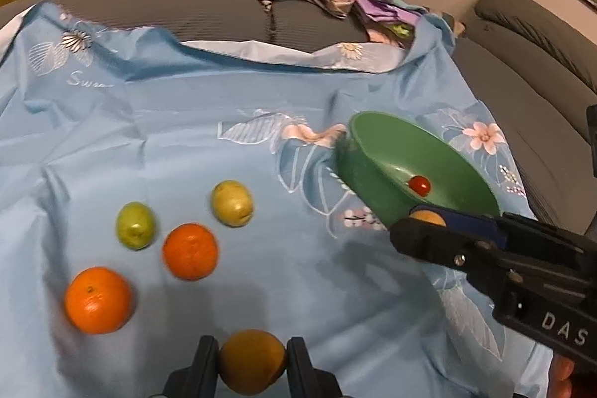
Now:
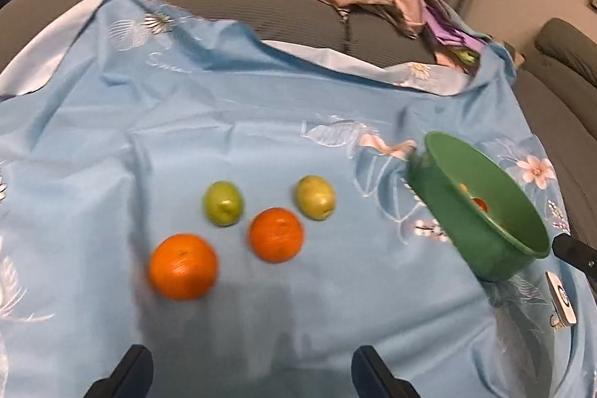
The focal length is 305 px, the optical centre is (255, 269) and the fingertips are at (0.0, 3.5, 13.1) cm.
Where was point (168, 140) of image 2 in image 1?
[83, 165]
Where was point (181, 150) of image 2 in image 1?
[97, 173]
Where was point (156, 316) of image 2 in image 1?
[80, 352]
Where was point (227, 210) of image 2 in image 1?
[137, 234]
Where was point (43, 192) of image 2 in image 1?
out of view
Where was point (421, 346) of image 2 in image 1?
[364, 343]
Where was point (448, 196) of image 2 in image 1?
[376, 180]
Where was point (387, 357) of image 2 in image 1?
[325, 359]
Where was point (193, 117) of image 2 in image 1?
[106, 137]
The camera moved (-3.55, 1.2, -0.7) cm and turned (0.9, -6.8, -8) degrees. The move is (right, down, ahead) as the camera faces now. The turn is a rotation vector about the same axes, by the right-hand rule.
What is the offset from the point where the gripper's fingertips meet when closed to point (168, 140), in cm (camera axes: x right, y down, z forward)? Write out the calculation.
Match in image 1: (83, 165)
Lens distortion: too large to triangulate
Depth by eye ≈ 28.1 cm
Right of the camera ≈ -8.9 cm
Down from the camera ≈ -13.1 cm
From the fingertips = (right, down, depth) - fingertips = (-8.9, -13.1, 28.1) - (0.0, 3.5, 13.1) = (-8.9, -16.6, 15.0) cm
Is that point where the fingertips would close? no
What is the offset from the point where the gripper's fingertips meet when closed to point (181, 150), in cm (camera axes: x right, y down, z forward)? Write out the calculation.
Match in image 1: (97, 173)
Lens distortion: too large to triangulate
Depth by eye ≈ 29.0 cm
Right of the camera ≈ -7.6 cm
Down from the camera ≈ -12.2 cm
From the fingertips = (right, down, depth) - fingertips = (-7.6, -12.2, 29.0) - (0.0, 3.5, 13.1) = (-7.6, -15.7, 15.9) cm
Is that point where the fingertips would close? no
